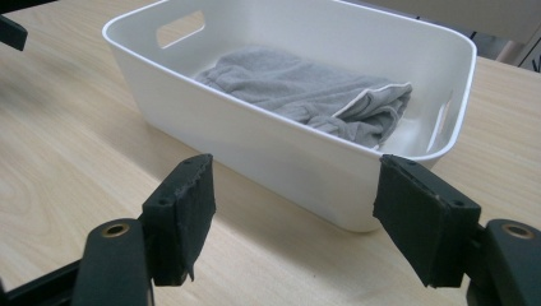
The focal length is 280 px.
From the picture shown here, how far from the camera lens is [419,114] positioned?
11.79 inches

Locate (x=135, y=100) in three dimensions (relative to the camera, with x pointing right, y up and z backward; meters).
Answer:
(-0.124, 0.049, -0.256)

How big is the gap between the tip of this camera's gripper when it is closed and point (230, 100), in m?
0.07

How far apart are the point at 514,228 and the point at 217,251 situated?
17.4 cm

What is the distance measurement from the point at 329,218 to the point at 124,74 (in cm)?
20.4

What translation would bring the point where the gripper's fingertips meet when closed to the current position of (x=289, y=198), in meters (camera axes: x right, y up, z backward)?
(0.006, -0.030, -0.109)

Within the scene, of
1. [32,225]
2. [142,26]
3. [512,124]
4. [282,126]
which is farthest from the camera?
[512,124]

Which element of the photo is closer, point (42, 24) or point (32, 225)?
point (32, 225)

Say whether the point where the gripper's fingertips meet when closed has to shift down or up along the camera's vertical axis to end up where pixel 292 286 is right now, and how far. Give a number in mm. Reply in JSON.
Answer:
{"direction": "down", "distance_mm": 83}

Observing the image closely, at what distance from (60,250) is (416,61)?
1.155ft

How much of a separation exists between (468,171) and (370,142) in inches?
4.42

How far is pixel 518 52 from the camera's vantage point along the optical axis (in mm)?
1342

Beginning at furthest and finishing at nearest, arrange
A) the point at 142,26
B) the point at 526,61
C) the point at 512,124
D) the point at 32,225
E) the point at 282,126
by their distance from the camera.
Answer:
the point at 526,61
the point at 512,124
the point at 142,26
the point at 32,225
the point at 282,126

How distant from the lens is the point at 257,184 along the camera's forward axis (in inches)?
9.43

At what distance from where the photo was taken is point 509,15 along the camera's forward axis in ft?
4.14

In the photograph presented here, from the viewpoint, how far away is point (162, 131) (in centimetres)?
27.8

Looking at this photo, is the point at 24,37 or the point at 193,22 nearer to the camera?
the point at 24,37

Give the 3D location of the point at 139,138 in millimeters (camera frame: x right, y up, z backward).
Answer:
(-128, 14, -272)

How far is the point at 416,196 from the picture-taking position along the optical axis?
7.6 cm

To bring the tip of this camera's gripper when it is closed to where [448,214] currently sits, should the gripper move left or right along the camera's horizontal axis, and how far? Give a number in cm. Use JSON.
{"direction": "right", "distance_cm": 3.4}

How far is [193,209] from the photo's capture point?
7.7 cm

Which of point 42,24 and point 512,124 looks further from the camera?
point 42,24

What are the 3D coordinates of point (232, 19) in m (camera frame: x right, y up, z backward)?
(-0.047, 0.169, -0.350)

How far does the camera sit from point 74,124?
11.13 inches

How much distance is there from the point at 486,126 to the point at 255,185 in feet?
0.90

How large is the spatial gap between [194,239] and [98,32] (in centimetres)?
47.3

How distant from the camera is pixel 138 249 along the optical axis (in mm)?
57
